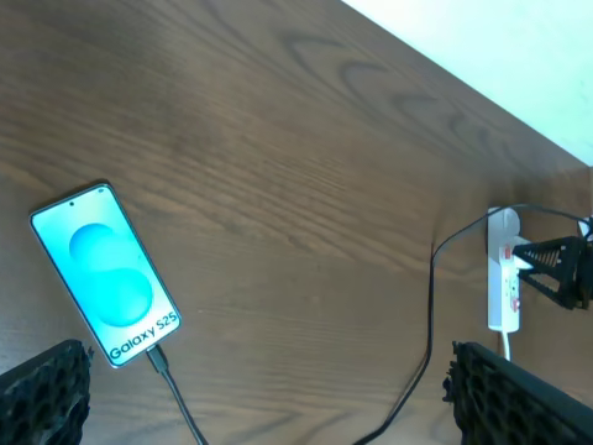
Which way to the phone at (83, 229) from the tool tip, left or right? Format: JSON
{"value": "left"}

